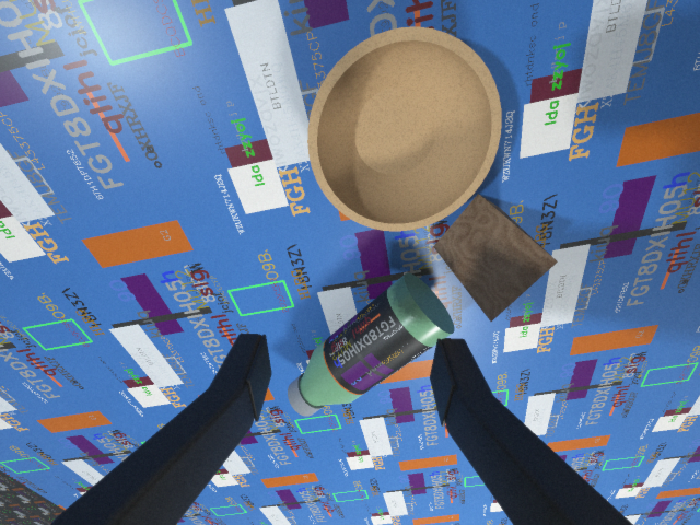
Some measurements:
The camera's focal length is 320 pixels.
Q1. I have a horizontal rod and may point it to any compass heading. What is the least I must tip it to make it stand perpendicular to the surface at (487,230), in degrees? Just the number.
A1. 17

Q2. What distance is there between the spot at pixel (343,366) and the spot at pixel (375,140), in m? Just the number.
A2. 0.140

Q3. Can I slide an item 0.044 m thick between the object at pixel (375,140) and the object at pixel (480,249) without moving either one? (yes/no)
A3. no

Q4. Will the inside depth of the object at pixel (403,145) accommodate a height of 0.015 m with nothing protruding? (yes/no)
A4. yes

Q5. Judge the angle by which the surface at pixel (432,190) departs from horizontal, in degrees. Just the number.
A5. 54

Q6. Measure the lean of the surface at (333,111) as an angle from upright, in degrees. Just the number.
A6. 33

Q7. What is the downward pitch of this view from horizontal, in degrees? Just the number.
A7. 57

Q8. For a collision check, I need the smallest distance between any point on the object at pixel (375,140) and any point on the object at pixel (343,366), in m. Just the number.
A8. 0.040

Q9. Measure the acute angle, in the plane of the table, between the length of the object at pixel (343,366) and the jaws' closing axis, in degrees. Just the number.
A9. 48

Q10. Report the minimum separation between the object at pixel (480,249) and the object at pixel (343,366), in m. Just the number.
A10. 0.023

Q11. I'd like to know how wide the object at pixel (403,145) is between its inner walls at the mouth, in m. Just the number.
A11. 0.079

